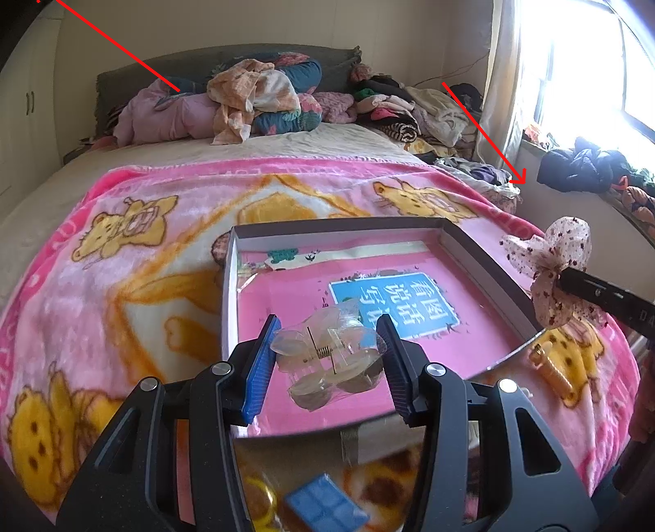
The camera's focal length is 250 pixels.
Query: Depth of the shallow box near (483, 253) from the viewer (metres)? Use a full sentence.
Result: In camera coordinates, the shallow box near (483, 253) has a depth of 0.283 metres.
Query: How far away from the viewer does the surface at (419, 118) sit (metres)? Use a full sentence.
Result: The scene depth at the surface at (419, 118) is 1.380 metres.
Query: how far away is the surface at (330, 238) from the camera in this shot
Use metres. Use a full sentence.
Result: The estimated depth of the surface at (330, 238) from the camera is 0.314 metres.
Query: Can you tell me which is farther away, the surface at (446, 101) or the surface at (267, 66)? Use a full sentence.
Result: Between the surface at (446, 101) and the surface at (267, 66), the more distant from the lens is the surface at (446, 101).
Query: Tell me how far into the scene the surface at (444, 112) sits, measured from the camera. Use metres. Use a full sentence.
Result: From where the picture was taken, the surface at (444, 112) is about 1.315 metres away.
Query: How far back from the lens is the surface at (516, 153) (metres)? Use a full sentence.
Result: From where the picture was taken, the surface at (516, 153) is about 1.309 metres away.
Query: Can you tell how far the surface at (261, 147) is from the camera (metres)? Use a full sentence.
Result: Looking through the camera, the surface at (261, 147) is about 0.769 metres away.
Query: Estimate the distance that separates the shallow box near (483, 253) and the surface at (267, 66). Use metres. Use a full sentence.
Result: The shallow box near (483, 253) and the surface at (267, 66) sit about 1.156 metres from each other.
